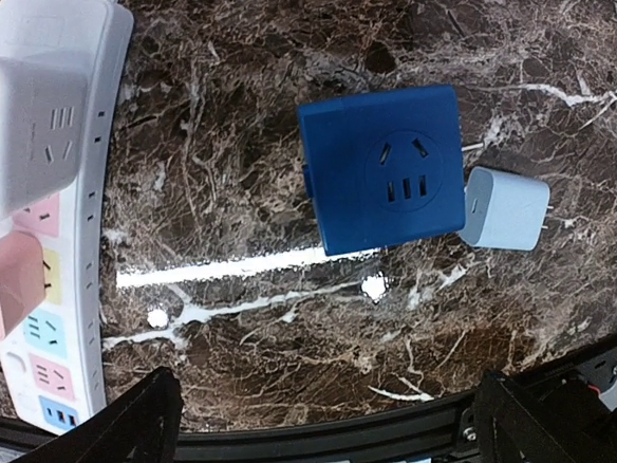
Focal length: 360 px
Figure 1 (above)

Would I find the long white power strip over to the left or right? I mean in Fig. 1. left
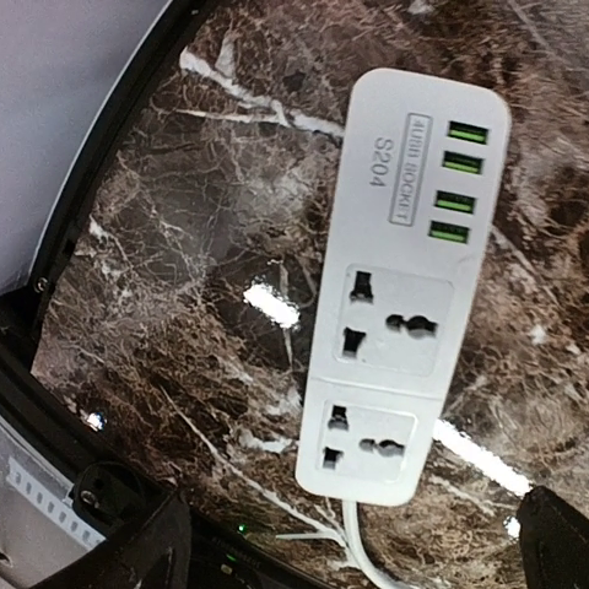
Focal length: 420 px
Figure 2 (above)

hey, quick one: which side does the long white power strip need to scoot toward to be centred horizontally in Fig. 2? left
